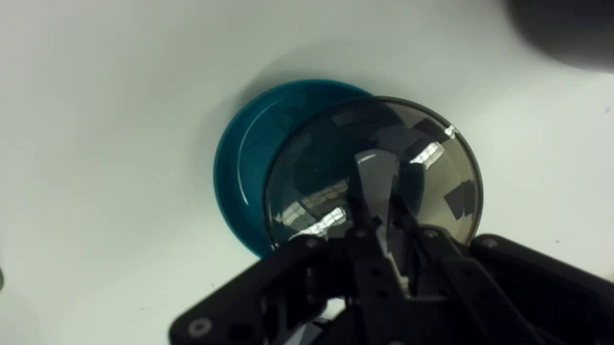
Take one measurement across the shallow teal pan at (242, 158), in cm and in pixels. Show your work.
Actual size ≈ 10.1 cm
Opposite edges: (226, 222), (320, 79)
Size in pixels = sqrt((320 - 226)^2 + (222 - 79)^2) = 171 px
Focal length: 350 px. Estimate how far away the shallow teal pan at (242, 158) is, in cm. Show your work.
Depth = focal length * actual size / size in pixels = 350 * 10.1 / 171 = 20.7 cm
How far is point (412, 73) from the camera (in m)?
0.193
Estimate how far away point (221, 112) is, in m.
0.208
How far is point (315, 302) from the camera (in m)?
0.122
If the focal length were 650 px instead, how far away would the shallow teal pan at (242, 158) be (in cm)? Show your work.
Depth = focal length * actual size / size in pixels = 650 * 10.1 / 171 = 38.4 cm
